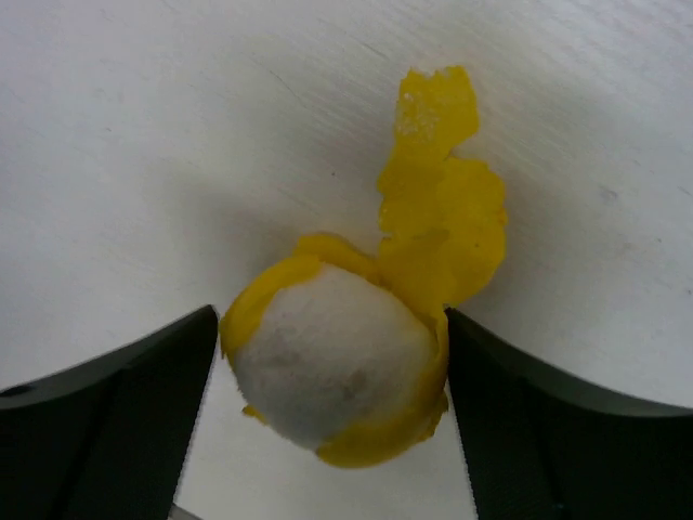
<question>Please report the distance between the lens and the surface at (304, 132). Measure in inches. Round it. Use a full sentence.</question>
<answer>The surface at (304, 132) is at a depth of 5 inches.</answer>
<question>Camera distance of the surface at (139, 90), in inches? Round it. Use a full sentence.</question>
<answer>The distance from the camera to the surface at (139, 90) is 5 inches.</answer>
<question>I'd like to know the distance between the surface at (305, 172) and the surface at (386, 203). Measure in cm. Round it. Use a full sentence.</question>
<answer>A string stretched from the surface at (305, 172) to the surface at (386, 203) would measure 3 centimeters.</answer>
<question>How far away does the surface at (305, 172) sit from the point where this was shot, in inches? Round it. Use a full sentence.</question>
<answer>The camera is separated from the surface at (305, 172) by 5 inches.</answer>
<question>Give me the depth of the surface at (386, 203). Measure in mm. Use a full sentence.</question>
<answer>Seen from the camera, the surface at (386, 203) lies at a depth of 120 millimeters.</answer>
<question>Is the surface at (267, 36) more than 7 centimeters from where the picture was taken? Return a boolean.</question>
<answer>true</answer>
